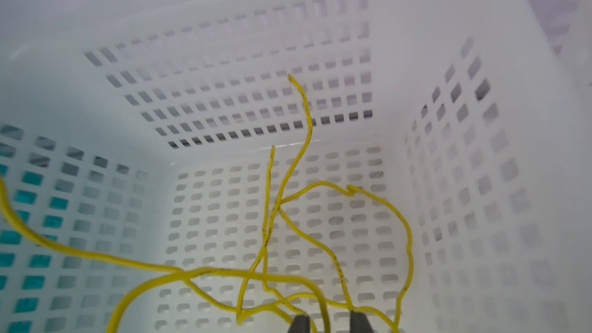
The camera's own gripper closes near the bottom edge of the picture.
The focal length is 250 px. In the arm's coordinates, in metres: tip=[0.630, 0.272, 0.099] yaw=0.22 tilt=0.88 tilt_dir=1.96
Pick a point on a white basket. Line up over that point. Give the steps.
White basket: pixel (133, 110)
Where the gripper would land: (345, 314)
Gap right in the picture ≈ -0.134 m
Gap up in the picture ≈ 0.120 m
Picture right, in the arm's axes = (cos(yaw), sin(yaw)) = (cos(0.22), sin(0.22)) = (0.976, 0.218)
Picture up, in the arm's axes = (-sin(yaw), cos(yaw)) = (-0.218, 0.976)
Move = gap right * picture right + gap up * picture up = -0.134 * (0.976, 0.218) + 0.120 * (-0.218, 0.976) = (-0.157, 0.088) m
New position = tip + move = (0.630, 0.272) + (-0.157, 0.088) = (0.473, 0.360) m
Distance to move = sqrt((-0.157)^2 + 0.088^2) = 0.180 m
Already lined up (within 0.02 m)? 0.180 >= 0.02, so no
